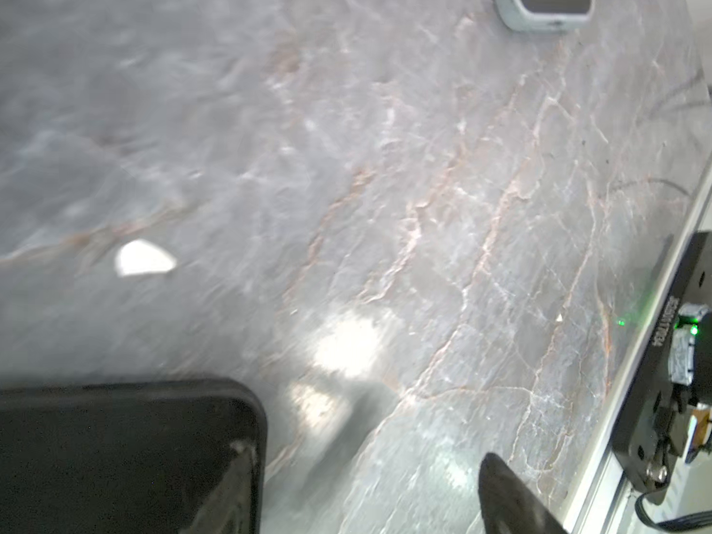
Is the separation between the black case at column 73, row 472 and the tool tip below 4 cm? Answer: No.
